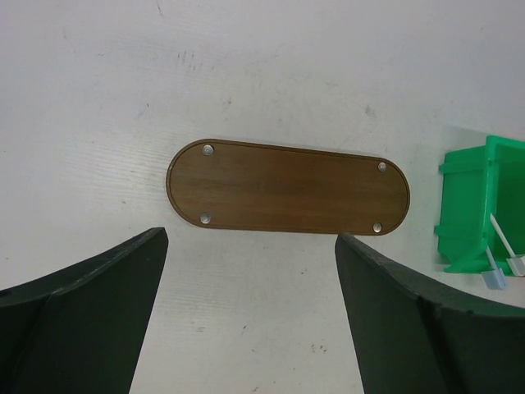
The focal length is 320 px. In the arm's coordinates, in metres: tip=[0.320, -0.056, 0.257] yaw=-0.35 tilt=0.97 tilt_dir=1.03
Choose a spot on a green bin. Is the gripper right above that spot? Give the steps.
Green bin: pixel (484, 176)
Spot straight below the gripper: (207, 226)
Gap right in the image: about 0.329 m
Gap up in the image: about 0.063 m
Image right, in the arm's axes = (cos(yaw), sin(yaw)) = (cos(-0.35), sin(-0.35)) = (0.939, -0.343)
Image up, in the arm's axes = (-sin(yaw), cos(yaw)) = (0.343, 0.939)
Move = gap right * image right + gap up * image up = 0.329 * (0.939, -0.343) + 0.063 * (0.343, 0.939) = (0.331, -0.054) m
New position = tip + move = (0.320, -0.056) + (0.331, -0.054) = (0.651, -0.110) m
Distance to move = sqrt(0.331^2 + (-0.054)^2) = 0.335 m
Lined up (within 0.02 m)? 0.335 >= 0.02, so no
